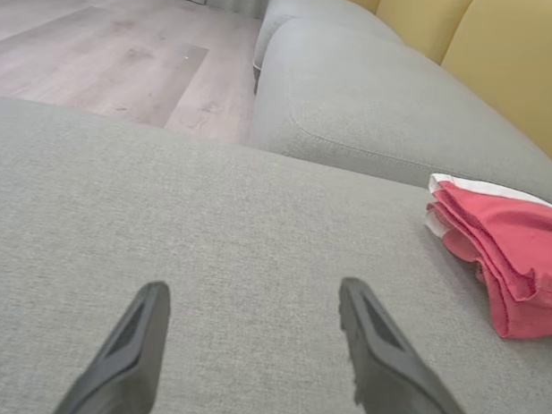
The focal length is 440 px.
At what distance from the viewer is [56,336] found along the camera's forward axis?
0.667ft

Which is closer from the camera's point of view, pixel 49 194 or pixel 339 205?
pixel 49 194

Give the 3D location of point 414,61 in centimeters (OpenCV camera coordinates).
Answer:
(39.1, -41.0, 130.6)

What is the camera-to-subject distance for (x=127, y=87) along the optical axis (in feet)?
5.276

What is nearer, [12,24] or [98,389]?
[98,389]

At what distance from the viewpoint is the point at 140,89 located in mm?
1612

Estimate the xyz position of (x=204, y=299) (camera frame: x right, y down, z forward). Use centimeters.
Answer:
(-4.1, 5.3, 24.7)

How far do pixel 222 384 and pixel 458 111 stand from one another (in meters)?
0.842

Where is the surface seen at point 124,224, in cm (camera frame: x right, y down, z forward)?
(-10.1, 1.2, 28.8)

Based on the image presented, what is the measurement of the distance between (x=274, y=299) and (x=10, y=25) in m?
2.126

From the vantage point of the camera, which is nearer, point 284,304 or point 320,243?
point 284,304

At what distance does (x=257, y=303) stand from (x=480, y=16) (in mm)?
1538

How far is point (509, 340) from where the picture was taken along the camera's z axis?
0.929 feet

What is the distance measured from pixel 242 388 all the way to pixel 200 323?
0.145 feet

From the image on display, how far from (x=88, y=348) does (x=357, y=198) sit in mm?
283

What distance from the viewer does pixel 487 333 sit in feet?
0.931

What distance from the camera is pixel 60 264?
0.800ft

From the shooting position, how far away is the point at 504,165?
74.3 cm

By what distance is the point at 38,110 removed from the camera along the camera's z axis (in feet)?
1.406

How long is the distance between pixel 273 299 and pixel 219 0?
3773mm

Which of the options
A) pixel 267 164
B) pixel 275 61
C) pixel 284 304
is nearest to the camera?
pixel 284 304

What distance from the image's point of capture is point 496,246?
12.21 inches

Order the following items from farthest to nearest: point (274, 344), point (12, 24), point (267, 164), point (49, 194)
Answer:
point (12, 24), point (267, 164), point (49, 194), point (274, 344)
